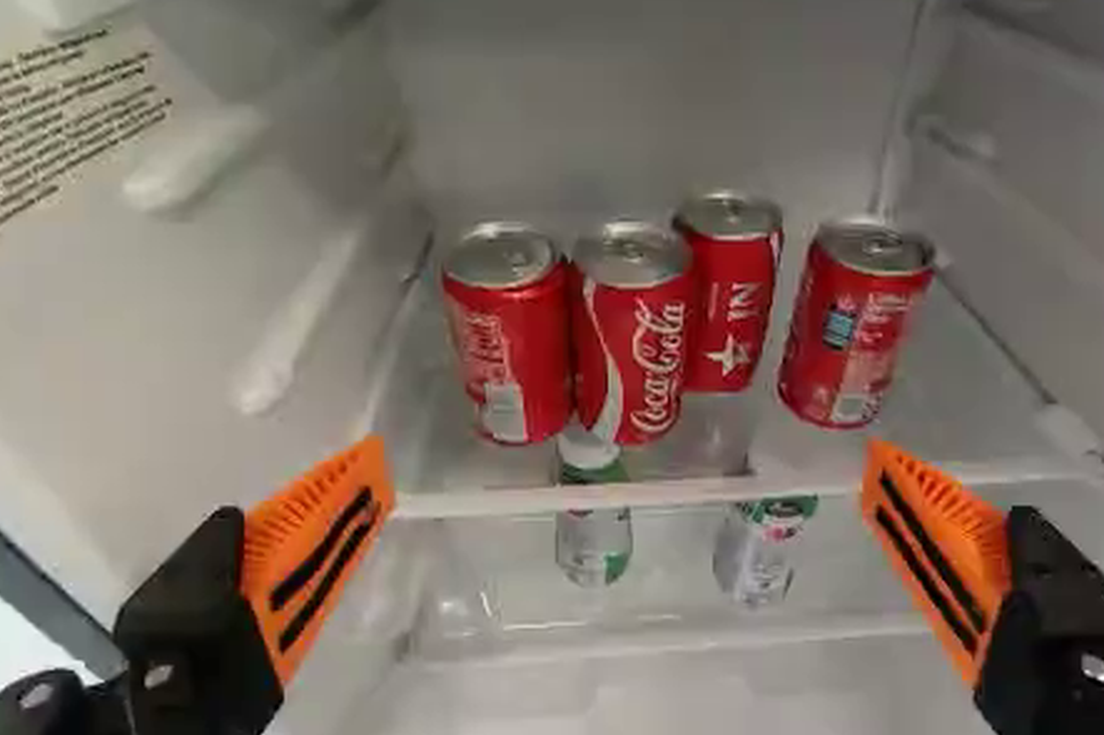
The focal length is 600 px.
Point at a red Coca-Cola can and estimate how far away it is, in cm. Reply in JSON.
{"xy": [634, 287], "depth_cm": 26.3}
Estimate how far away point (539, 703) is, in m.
0.538
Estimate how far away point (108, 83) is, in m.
0.160
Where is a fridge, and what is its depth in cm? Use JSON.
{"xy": [195, 53], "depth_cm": 19.6}
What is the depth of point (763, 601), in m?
0.417
